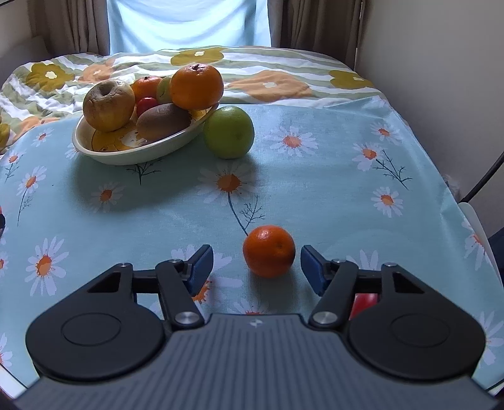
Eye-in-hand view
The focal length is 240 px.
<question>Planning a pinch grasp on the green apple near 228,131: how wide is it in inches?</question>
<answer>2 inches</answer>
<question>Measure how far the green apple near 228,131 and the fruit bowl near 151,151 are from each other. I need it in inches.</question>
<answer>3 inches</answer>
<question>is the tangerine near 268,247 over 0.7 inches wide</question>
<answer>yes</answer>
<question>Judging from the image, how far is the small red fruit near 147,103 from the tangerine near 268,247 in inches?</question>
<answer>9 inches</answer>
